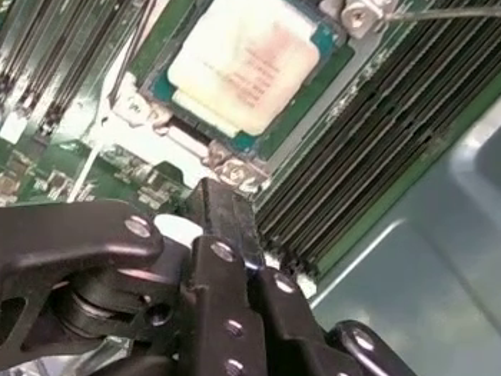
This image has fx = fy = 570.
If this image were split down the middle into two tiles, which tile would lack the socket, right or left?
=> Left
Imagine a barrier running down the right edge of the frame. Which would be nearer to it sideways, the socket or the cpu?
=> The socket
